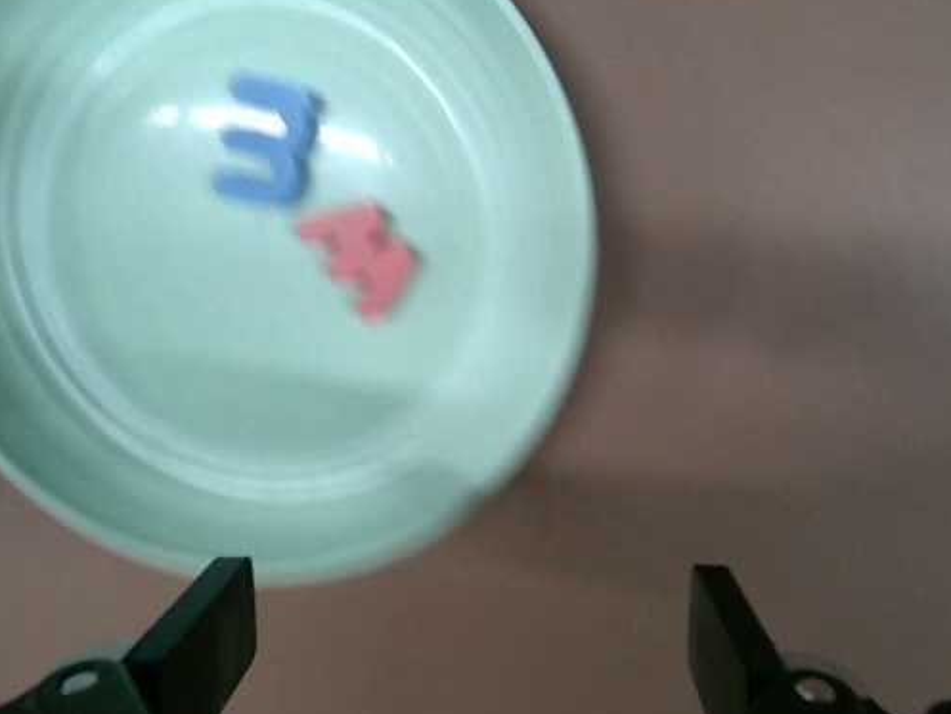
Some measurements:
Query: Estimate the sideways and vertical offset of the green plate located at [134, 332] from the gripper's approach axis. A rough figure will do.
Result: Left 11 centimeters, then up 5 centimeters
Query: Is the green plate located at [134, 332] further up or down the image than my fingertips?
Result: Up
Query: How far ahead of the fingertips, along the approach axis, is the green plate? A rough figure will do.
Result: 7 centimeters
